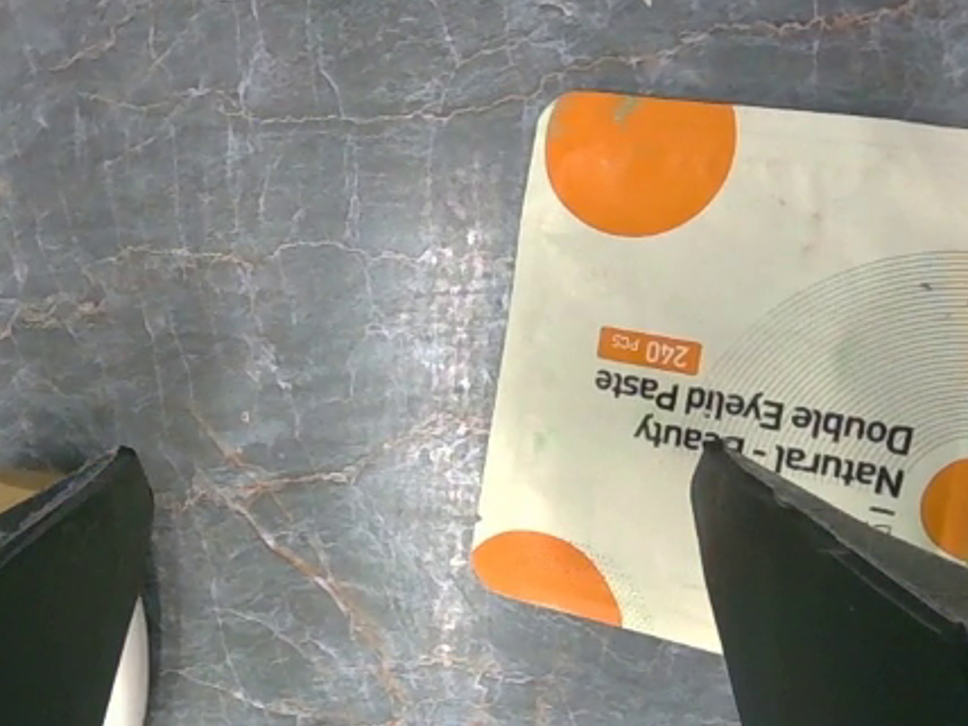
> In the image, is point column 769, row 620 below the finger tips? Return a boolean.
True.
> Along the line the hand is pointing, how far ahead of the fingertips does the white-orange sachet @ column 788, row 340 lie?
About 4.5 centimetres, forward only.
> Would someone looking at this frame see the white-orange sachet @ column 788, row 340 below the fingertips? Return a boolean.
False.
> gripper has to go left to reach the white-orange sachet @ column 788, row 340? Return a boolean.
false
